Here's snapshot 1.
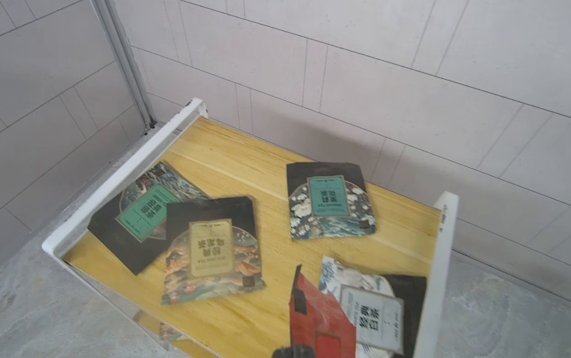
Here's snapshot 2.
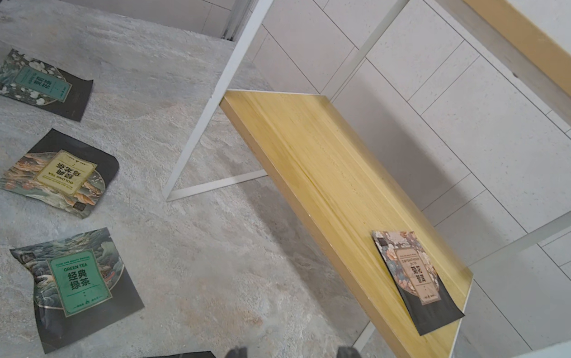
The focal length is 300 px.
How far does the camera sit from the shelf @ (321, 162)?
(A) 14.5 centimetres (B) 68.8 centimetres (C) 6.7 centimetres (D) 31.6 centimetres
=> D
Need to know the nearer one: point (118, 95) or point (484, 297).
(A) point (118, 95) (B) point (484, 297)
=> A
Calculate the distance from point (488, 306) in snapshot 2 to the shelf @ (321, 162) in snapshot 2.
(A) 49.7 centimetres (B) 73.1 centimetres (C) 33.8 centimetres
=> A
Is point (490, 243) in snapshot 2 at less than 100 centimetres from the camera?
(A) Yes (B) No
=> A
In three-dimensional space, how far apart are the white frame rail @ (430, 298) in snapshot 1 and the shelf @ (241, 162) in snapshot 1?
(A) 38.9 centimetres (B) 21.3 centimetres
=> B
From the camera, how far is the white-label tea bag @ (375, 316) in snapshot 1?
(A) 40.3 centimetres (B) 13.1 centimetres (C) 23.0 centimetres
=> C
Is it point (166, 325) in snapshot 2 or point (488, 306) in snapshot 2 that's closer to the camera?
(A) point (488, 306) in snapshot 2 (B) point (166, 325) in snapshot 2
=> B
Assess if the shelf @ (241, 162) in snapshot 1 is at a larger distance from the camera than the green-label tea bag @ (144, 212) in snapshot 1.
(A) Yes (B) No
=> A
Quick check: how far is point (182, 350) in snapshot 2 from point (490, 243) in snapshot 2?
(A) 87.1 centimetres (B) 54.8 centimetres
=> B
